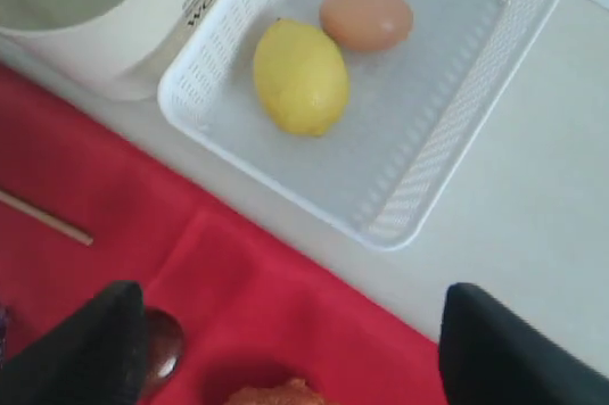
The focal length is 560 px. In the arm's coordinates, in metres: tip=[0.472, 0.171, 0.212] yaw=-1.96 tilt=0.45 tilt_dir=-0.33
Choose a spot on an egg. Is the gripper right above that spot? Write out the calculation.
Egg: at (367, 16)
Going straight down, the gripper lands at: (296, 253)
Gap right in the image ~ 0.040 m
Gap up in the image ~ 0.143 m
Image right, in the arm's axes = (cos(yaw), sin(yaw)) = (cos(-1.96), sin(-1.96)) = (-0.379, -0.925)
Image up, in the arm's axes = (-sin(yaw), cos(yaw)) = (0.925, -0.379)
Move = gap right * image right + gap up * image up = 0.040 * (-0.379, -0.925) + 0.143 * (0.925, -0.379) = (0.117, -0.091) m
Target = tip + move = (0.472, 0.171) + (0.117, -0.091) = (0.589, 0.080) m
Length of the move = sqrt(0.117**2 + (-0.091)**2) = 0.148 m
Lined up (within 0.02 m)? 0.148 >= 0.02, so no
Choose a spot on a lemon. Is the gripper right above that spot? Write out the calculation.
Lemon: at (301, 75)
Going straight down, the gripper lands at: (296, 253)
Gap right in the image ~ 0.001 m
Gap up in the image ~ 0.101 m
Image right, in the arm's axes = (cos(yaw), sin(yaw)) = (cos(-1.96), sin(-1.96)) = (-0.379, -0.925)
Image up, in the arm's axes = (-sin(yaw), cos(yaw)) = (0.925, -0.379)
Move = gap right * image right + gap up * image up = 0.001 * (-0.379, -0.925) + 0.101 * (0.925, -0.379) = (0.093, -0.039) m
Target = tip + move = (0.472, 0.171) + (0.093, -0.039) = (0.565, 0.132) m
Length of the move = sqrt(0.093**2 + (-0.039)**2) = 0.101 m
Lined up (within 0.02 m)? 0.101 >= 0.02, so no
